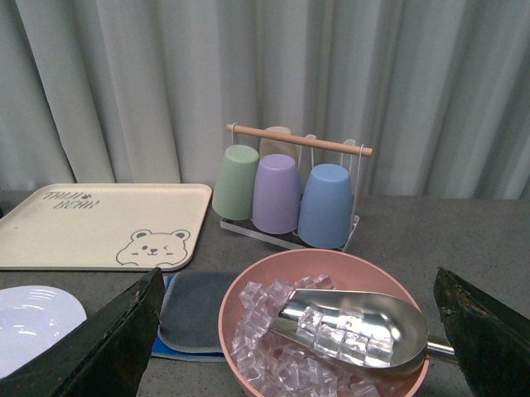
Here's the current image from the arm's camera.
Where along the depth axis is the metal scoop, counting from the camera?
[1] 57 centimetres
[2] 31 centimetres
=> [2] 31 centimetres
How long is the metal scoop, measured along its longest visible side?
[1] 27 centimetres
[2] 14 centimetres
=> [2] 14 centimetres
